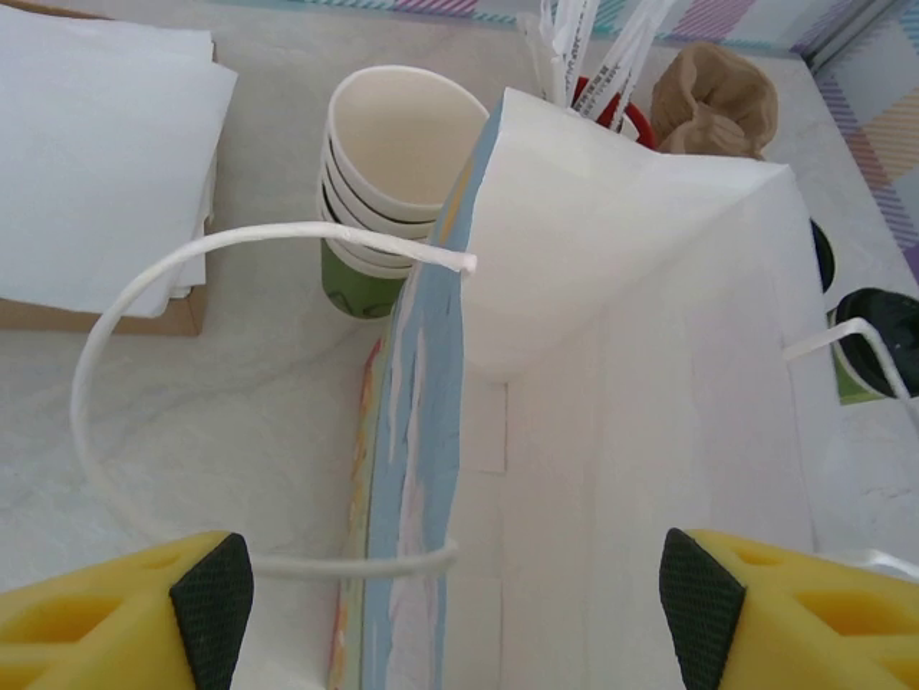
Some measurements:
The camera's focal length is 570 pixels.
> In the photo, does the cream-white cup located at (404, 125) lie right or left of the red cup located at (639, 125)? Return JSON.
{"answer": "left"}
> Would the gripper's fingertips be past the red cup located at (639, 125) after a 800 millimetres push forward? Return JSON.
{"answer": true}
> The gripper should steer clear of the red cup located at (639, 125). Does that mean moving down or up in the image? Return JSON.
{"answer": "down"}
